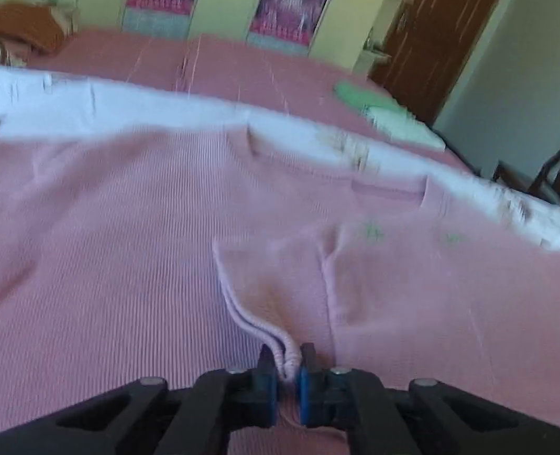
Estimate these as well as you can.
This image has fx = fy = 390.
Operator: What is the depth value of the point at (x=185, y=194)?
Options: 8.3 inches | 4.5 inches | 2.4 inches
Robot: 8.3 inches
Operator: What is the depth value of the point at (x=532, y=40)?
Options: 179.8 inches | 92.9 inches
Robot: 92.9 inches
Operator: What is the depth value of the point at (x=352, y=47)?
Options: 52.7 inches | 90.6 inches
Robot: 90.6 inches
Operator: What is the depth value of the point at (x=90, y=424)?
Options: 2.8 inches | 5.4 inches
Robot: 2.8 inches
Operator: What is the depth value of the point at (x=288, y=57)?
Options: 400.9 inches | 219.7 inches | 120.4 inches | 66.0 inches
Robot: 66.0 inches
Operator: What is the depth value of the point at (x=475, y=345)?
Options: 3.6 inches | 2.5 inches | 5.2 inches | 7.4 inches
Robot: 7.4 inches
